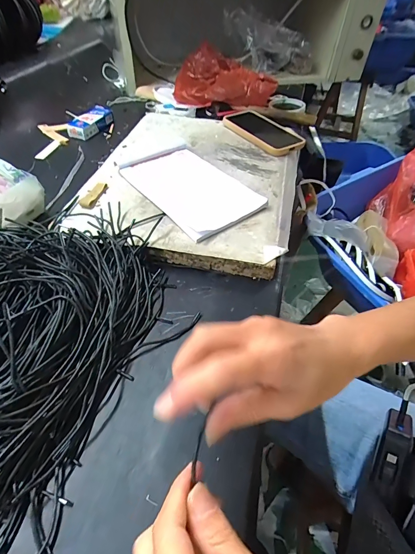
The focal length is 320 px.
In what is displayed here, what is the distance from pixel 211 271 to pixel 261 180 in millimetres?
198

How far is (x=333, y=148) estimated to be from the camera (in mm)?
1752

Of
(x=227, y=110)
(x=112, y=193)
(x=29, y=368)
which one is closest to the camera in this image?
(x=29, y=368)

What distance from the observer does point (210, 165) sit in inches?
20.38

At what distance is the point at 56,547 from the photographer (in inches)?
8.81

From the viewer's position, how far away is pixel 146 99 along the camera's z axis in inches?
30.96

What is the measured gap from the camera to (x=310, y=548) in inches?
29.79

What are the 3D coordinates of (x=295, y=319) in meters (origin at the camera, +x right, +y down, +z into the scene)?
(0.336, 0.160, 1.211)

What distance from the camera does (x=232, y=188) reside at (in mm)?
498

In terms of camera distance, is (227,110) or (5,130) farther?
(227,110)

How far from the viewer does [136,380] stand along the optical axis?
0.31 m

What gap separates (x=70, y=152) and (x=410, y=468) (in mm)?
708

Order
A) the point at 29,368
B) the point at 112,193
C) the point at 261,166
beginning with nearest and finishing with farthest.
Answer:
the point at 29,368, the point at 112,193, the point at 261,166

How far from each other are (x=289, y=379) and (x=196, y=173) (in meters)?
0.43

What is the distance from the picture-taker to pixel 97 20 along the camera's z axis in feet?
3.53

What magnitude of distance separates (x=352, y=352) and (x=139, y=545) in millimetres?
170

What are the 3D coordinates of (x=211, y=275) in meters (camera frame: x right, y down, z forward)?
(0.006, -0.001, 0.397)

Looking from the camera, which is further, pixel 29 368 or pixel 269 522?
pixel 269 522

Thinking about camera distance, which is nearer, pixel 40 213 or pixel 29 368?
pixel 29 368

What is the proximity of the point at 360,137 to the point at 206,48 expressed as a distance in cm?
171.7

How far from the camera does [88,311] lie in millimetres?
319

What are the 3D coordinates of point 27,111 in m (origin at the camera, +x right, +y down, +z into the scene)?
(-0.378, -0.347, 0.669)

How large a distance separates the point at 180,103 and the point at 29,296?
2.008ft
